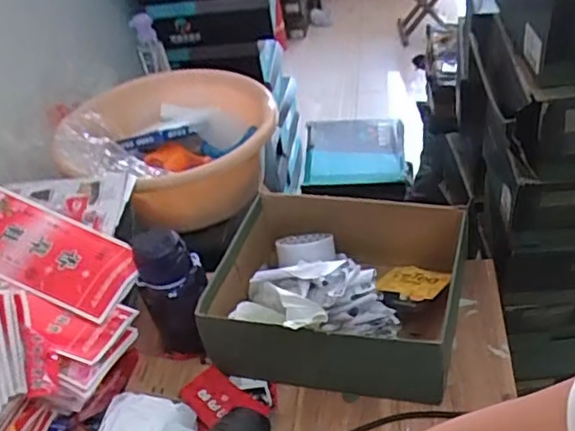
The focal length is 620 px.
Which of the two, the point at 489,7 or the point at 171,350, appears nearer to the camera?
the point at 171,350

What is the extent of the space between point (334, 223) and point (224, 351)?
0.840ft

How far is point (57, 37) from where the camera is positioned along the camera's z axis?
1.627 meters

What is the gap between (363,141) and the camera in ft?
6.329

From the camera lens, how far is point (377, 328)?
31.94 inches

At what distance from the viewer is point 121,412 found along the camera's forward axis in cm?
75.7

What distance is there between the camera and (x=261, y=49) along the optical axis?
2.025 m

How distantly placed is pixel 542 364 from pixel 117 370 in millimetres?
763

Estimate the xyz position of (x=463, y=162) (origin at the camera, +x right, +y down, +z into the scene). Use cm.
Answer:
(41.1, -12.2, 141.3)

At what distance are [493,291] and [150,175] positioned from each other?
0.628m

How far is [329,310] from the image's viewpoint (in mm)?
785

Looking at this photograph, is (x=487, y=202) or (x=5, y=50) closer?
(x=487, y=202)

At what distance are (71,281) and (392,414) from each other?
0.451 metres

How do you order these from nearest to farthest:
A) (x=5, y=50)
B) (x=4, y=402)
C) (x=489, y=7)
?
(x=4, y=402)
(x=489, y=7)
(x=5, y=50)

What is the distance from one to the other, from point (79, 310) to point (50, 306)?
0.034 meters

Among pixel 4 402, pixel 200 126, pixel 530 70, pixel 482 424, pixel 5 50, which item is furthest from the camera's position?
pixel 5 50

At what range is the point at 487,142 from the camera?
105.0 cm

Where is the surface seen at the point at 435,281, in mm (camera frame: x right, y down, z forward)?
(219, 97, 884)

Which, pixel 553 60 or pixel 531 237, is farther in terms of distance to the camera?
pixel 531 237

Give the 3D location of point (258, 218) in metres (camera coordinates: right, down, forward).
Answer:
(-0.040, 0.008, 0.960)

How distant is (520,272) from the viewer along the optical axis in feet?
3.133

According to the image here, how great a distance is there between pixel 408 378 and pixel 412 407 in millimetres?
49

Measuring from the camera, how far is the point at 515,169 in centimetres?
84.8
